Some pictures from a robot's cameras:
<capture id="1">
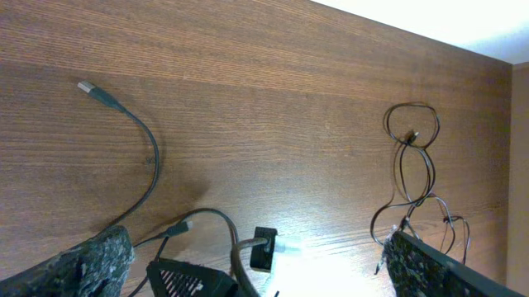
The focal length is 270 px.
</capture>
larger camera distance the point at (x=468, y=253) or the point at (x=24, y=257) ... The point at (x=468, y=253).
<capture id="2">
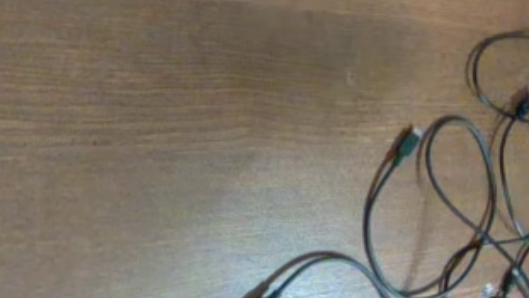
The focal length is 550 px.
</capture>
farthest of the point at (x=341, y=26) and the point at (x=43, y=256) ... The point at (x=341, y=26).
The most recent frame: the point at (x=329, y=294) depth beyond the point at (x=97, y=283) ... 4 inches.
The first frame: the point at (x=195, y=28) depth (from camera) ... 13 inches.
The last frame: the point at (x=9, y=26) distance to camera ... 12 inches.
